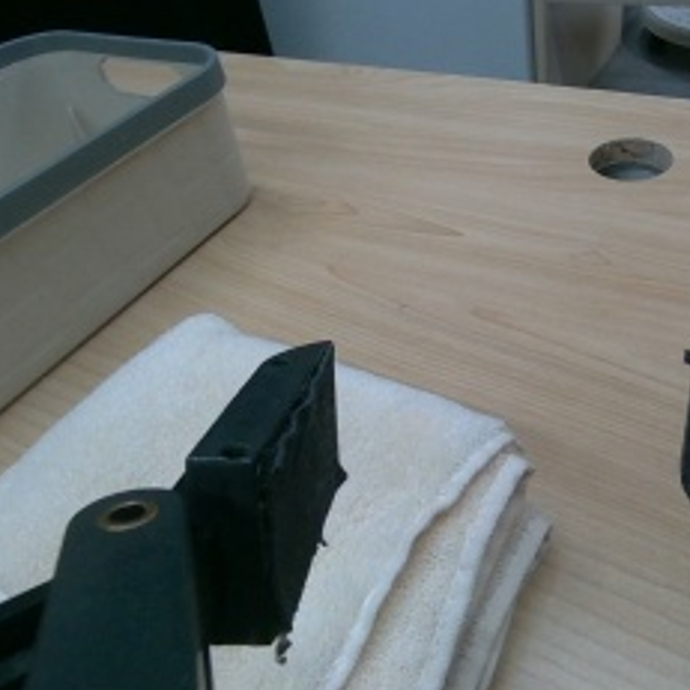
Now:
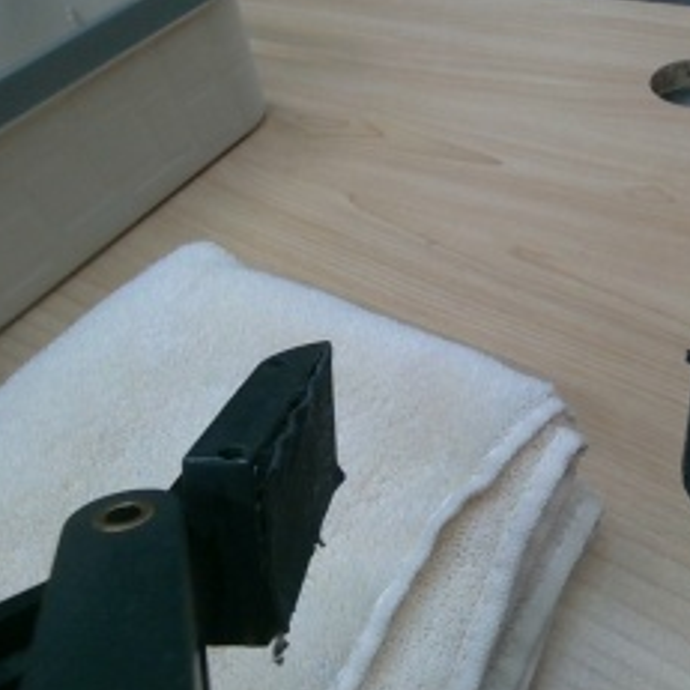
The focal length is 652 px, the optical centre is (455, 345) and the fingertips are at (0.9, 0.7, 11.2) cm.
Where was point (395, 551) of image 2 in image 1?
[378, 561]
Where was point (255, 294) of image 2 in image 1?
[254, 356]
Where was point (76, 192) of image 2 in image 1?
[86, 273]
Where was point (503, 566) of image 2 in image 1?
[466, 567]
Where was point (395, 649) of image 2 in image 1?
[381, 641]
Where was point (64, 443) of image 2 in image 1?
[97, 486]
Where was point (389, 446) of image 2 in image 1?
[371, 477]
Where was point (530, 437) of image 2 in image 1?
[485, 464]
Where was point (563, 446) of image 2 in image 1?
[512, 470]
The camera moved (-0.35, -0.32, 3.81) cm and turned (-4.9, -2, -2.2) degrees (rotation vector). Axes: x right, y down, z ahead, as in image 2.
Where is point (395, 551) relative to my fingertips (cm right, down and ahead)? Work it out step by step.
Match in image 1: (378, 561)
Lens distortion: small
Without the rotation = (378, 561) rotated by (4.9, 2, 2.2) degrees = (396, 497)
Shift in y = 497 − 551 = -54 px
Pixels from centre = 497 − 345 = 152 px
Depth = (focal length × move down − pixels from centre × move ahead) / shift = (652 × (-0.32) − 152 × 3.81) / (-54) = (-208.64 − 579.12) / (-54) = -787.76 / (-54) = 14.6 cm
Right of the camera = (x − centre x) × depth / focal length = (395 − 455) × 14.6 / 652 = -1.3 cm
Down from the camera = (y − centre y) × depth / focal length = (551 − 345) × 14.6 / 652 = 4.6 cm
Offset = (right, down, depth) − fingertips = (-1.3, 4.6, 14.6) − (0.9, 0.7, 11.2) = (-2.2, 3.9, 3.4) cm
Between the fingers? no
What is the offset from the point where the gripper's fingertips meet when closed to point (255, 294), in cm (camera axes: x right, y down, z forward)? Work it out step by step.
Match in image 1: (254, 356)
Lens distortion: small
Without the rotation = (254, 356) rotated by (4.9, 2, 2.2) degrees = (279, 293)
Shift in x = 279 − 255 = 24 px
Pixels from centre = 279 − 455 = -176 px
Depth = (focal length × move right − pixels from centre × move ahead) / shift = (652 × (-0.35) − (-176) × 3.81) / 24 = (-228.2 − (-670.56)) / 24 = 442.36 / 24 = 18.4 cm
Right of the camera = (x − centre x) × depth / focal length = (255 − 455) × 18.4 / 652 = -5.6 cm
Down from the camera = (y − centre y) × depth / focal length = (294 − 345) × 18.4 / 652 = -1.4 cm
Offset = (right, down, depth) − fingertips = (-5.6, -1.4, 18.4) − (0.9, 0.7, 11.2) = (-6.5, -2.1, 7.2) cm
Between the fingers? no
